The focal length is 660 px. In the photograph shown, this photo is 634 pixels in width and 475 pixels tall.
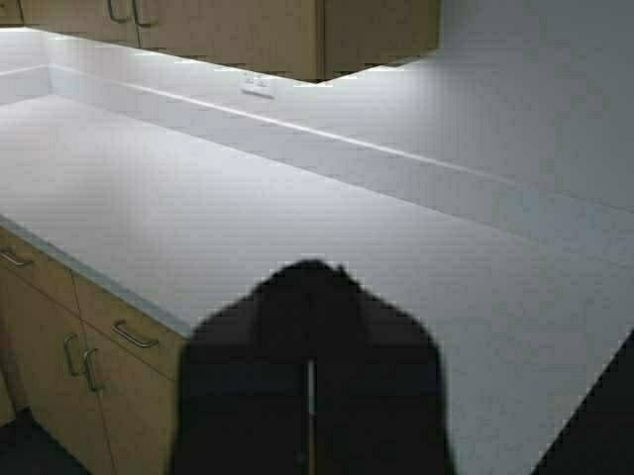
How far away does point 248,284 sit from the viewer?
41.18 inches
